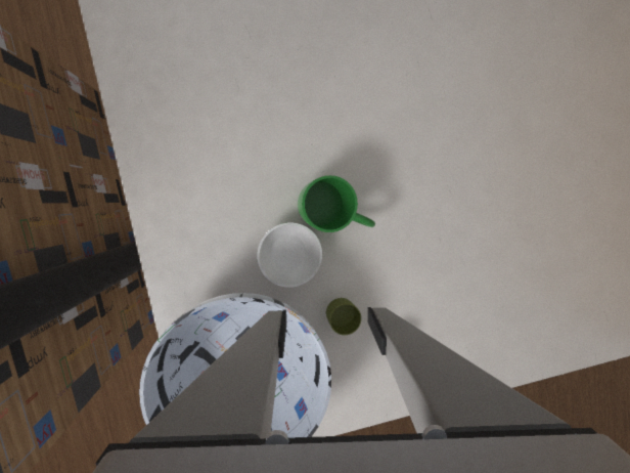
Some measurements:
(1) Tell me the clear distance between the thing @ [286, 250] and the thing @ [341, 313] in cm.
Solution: 5.5 centimetres
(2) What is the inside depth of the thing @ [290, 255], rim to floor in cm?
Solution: 2.6 centimetres
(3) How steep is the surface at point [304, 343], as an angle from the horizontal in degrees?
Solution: 57°
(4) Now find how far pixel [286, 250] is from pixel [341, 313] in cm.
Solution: 13.0 centimetres
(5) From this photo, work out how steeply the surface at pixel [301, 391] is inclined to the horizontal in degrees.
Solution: 59°
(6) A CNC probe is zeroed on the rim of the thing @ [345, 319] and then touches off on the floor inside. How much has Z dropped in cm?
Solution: 2.9 centimetres
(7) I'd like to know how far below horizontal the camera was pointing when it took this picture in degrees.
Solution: 79°
